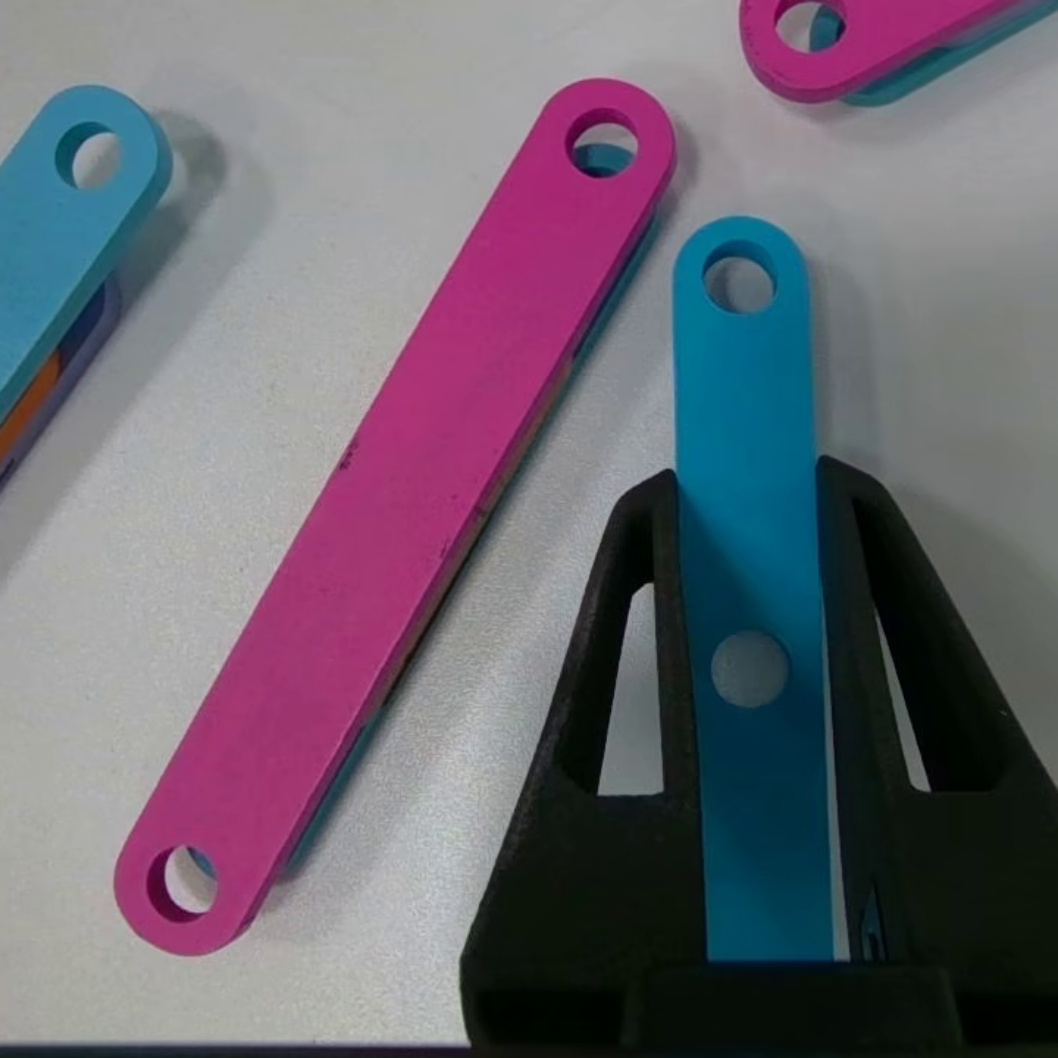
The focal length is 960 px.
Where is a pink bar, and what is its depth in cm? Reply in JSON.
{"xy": [479, 372], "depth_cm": 12.4}
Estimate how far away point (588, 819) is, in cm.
8.3
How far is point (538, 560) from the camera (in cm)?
13.4
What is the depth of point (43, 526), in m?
0.140
